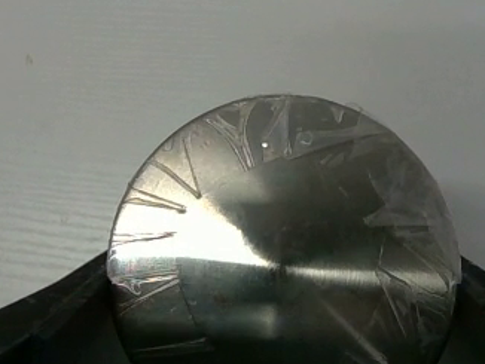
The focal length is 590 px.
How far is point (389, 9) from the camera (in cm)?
27.8
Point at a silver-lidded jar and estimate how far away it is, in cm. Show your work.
Pixel: (283, 262)
Endpoints: (116, 315), (452, 231)
Size in the image = √((452 − 116)² + (315 − 231)²) = 346 px
Actual size ≈ 6.6 cm
Depth = focal length × actual size / size in the image = 590 × 6.6 / 346 = 11.3 cm
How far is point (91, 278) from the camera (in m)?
0.113
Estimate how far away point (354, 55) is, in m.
0.275
